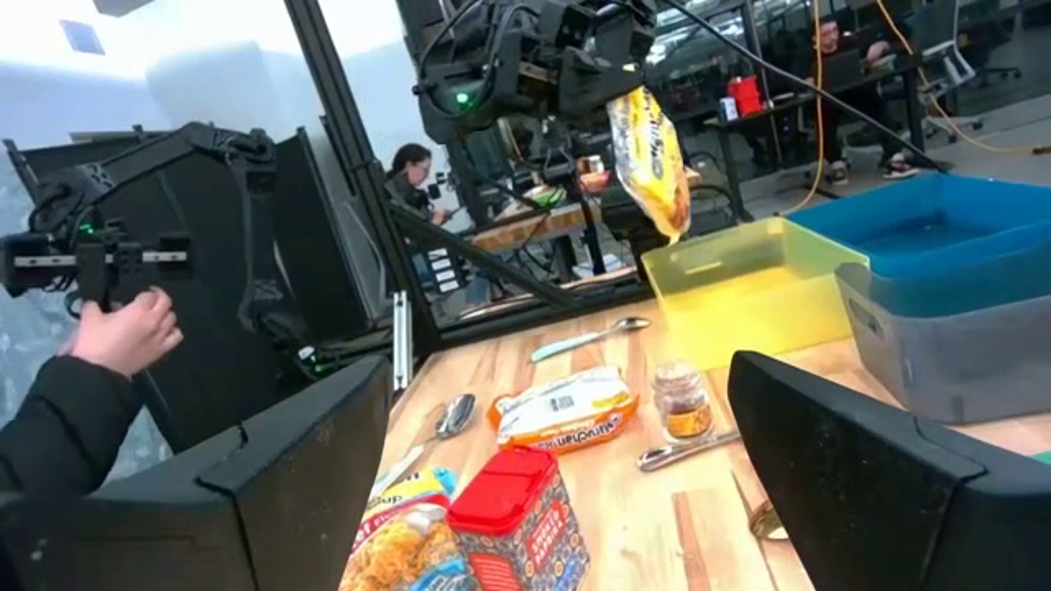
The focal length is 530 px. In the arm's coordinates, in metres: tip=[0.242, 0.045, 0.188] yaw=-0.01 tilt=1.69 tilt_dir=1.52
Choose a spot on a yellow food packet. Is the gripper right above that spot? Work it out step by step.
Yellow food packet: pixel (646, 156)
Where the gripper would land: below the image
Offset right in the image ≈ 0.113 m
Offset up in the image ≈ 0.406 m
Image right, in the arm's axes = (cos(yaw), sin(yaw)) = (cos(-0.01), sin(-0.01)) = (1.000, -0.010)
Image up, in the arm's axes = (-sin(yaw), cos(yaw)) = (0.010, 1.000)
Move = offset right × image right + offset up × image up = 0.113 × (1.000, -0.010) + 0.406 × (0.010, 1.000) = (0.117, 0.405) m
Goal = tip + move = (0.242, 0.045) + (0.117, 0.405) = (0.359, 0.450) m
Length of the move = √(0.117² + 0.405²) = 0.422 m
Lined up (within 0.02 m)? 0.422 ≥ 0.02, so no
